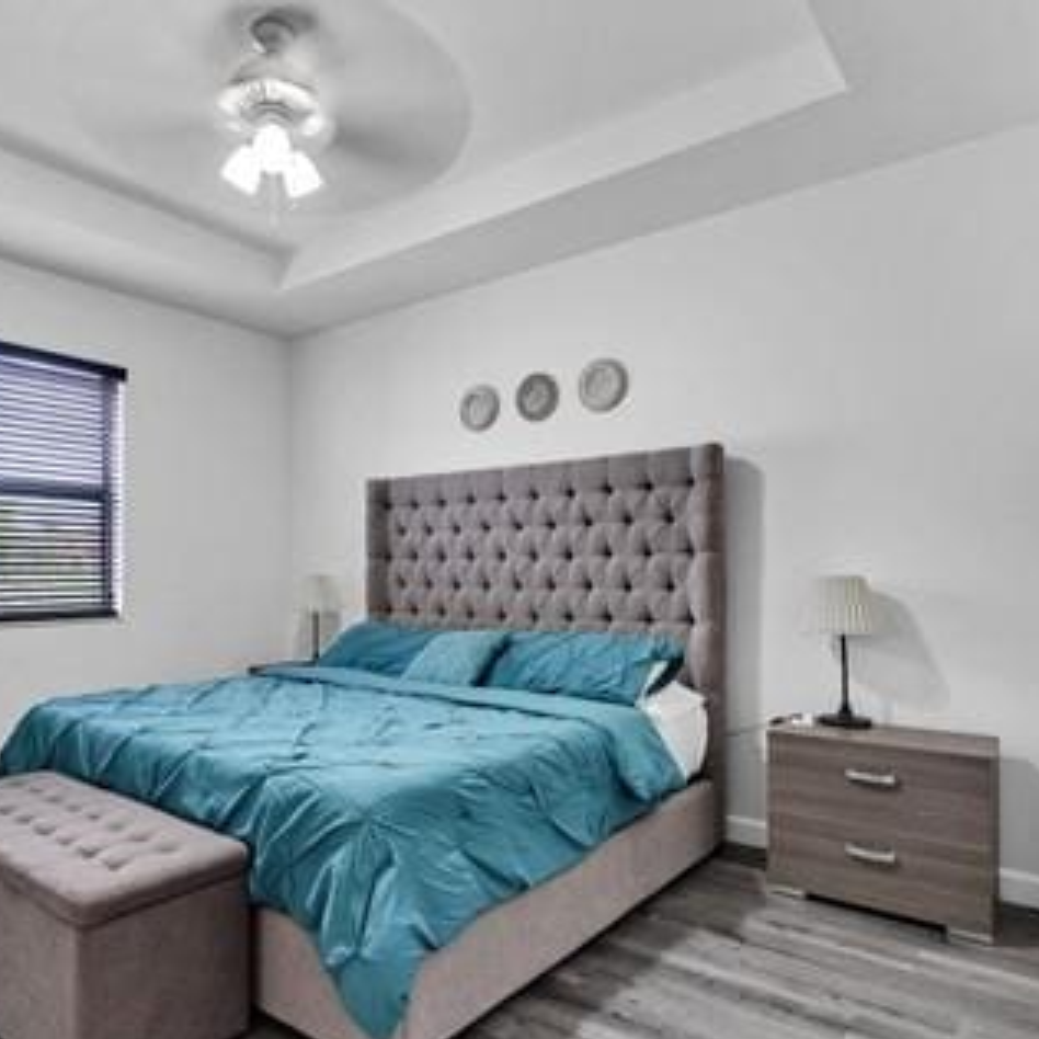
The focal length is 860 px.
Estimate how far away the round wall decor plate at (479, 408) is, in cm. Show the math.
Edges: (479, 384), (479, 432)
Physical size ≈ 24.6 cm
Size in the image = 432 − 384 = 48 px
Depth = focal length × physical size / size in the image = 860 × 24.6 / 48 = 440.8 cm
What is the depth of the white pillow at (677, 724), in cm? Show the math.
Edges: (651, 693), (700, 771)
Physical size ≈ 34.6 cm
Size in the image = √((700 − 651)² + (771 − 693)²) = 92 px
Depth = focal length × physical size / size in the image = 860 × 34.6 / 92 = 323.4 cm
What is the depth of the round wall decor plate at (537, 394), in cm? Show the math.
Edges: (537, 372), (537, 422)
Physical size ≈ 24.1 cm
Size in the image = 422 − 372 = 50 px
Depth = focal length × physical size / size in the image = 860 × 24.1 / 50 = 414.5 cm
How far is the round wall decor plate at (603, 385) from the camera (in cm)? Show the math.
Edges: (604, 357), (604, 413)
Physical size ≈ 25.3 cm
Size in the image = 413 − 357 = 56 px
Depth = focal length × physical size / size in the image = 860 × 25.3 / 56 = 388.5 cm
